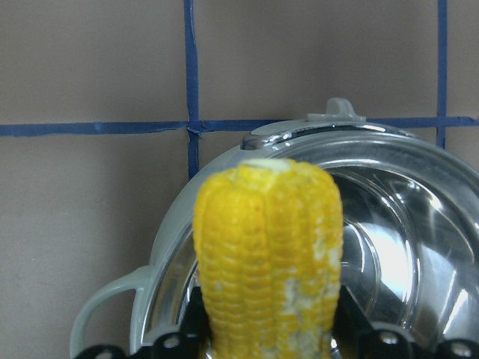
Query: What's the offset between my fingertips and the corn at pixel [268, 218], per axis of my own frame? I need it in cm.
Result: 0.3 cm left, 4.8 cm up, 3.4 cm back.
